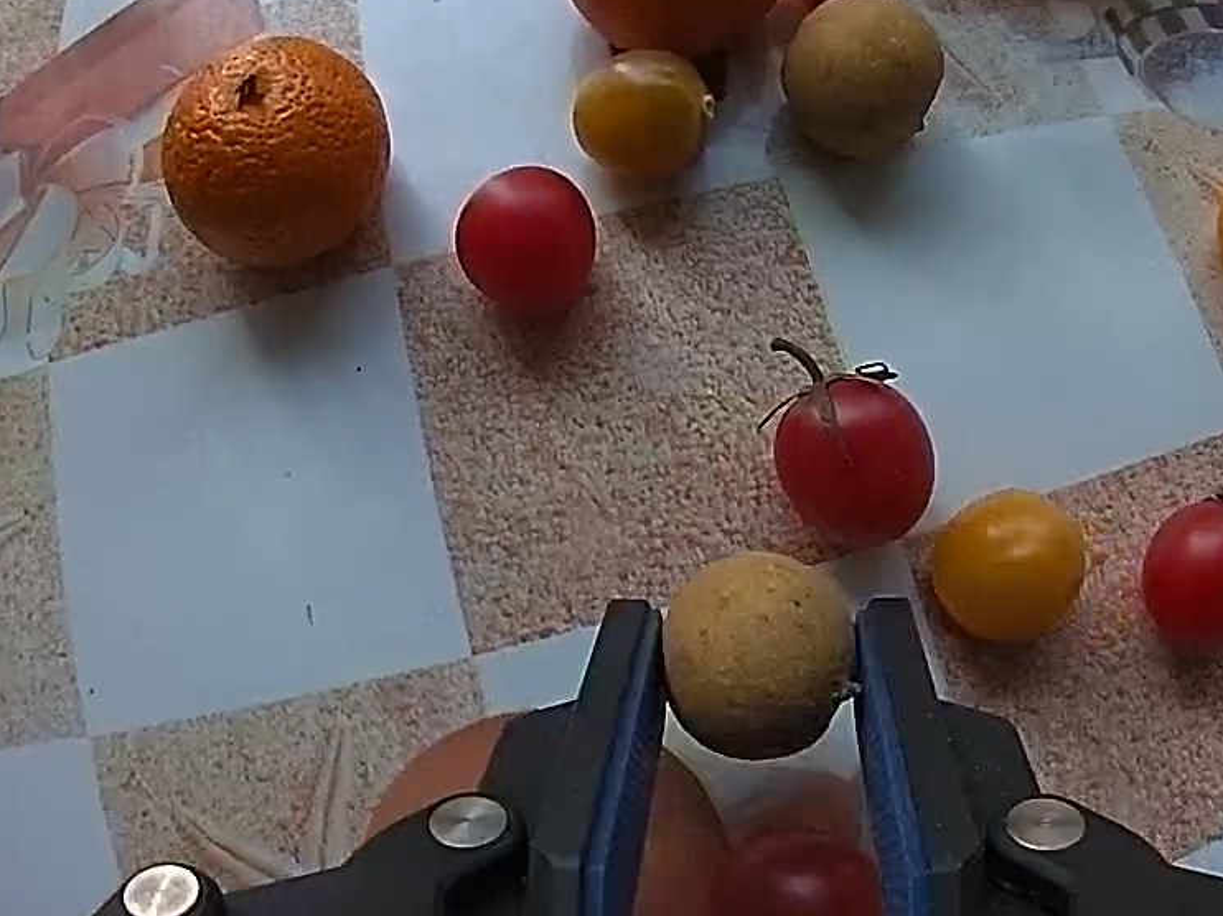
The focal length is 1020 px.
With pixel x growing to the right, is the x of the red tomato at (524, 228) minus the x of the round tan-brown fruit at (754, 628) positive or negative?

negative

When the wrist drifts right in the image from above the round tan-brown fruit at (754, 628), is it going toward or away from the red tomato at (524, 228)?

away from

